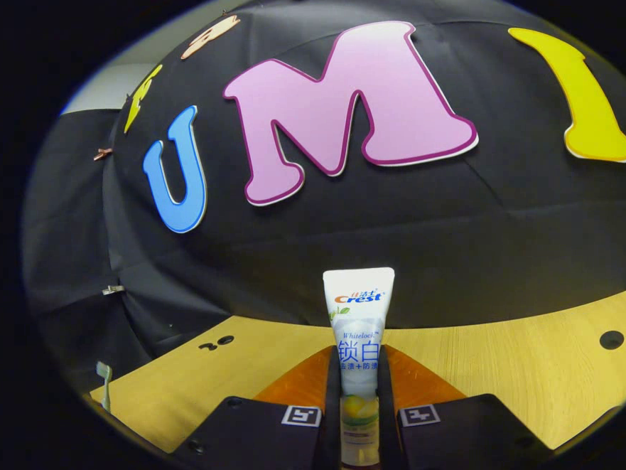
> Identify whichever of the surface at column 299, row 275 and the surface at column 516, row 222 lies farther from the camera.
surface at column 299, row 275
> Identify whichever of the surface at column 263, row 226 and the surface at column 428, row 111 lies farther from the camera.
surface at column 263, row 226
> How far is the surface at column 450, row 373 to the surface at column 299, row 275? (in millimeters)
328
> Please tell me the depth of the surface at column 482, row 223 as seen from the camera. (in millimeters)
237
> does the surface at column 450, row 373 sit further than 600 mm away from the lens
No.
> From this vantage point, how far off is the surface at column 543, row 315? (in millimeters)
225
